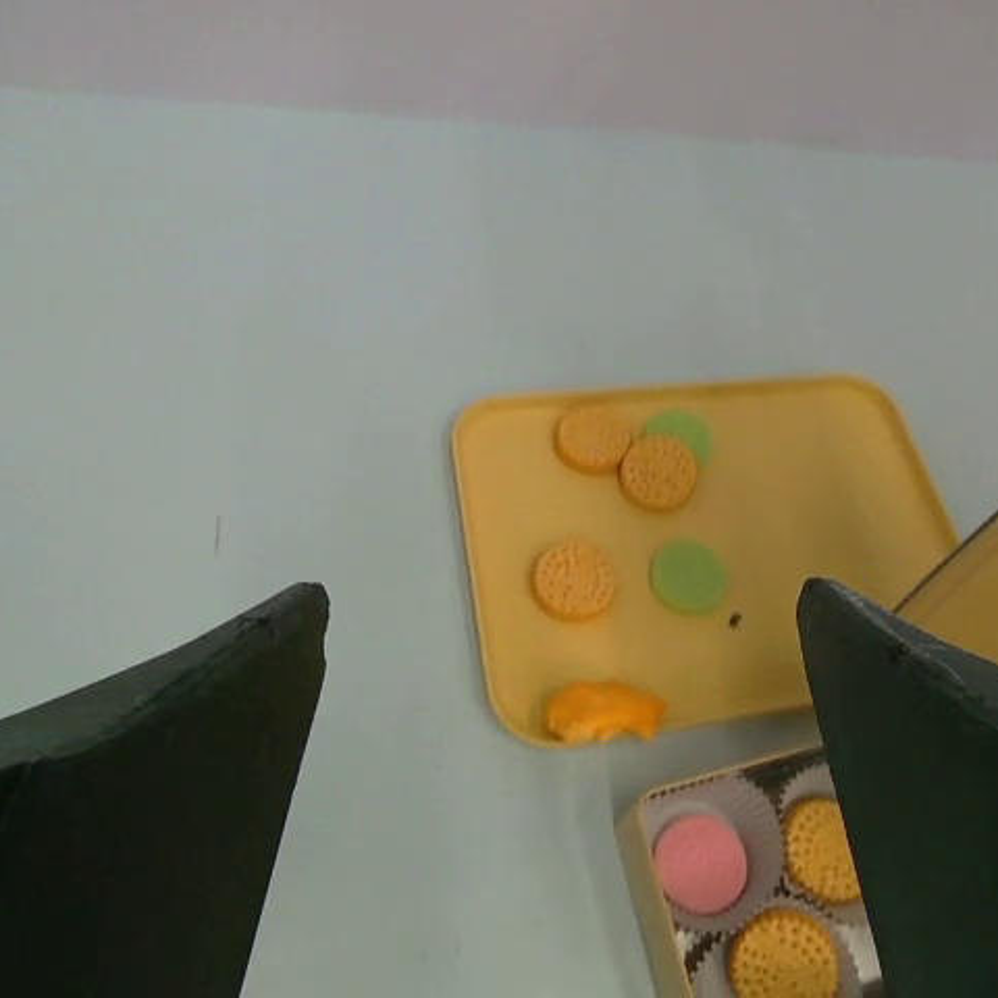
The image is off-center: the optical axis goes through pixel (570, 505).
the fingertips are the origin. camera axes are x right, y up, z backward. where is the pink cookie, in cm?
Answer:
6.4, -14.9, -24.0
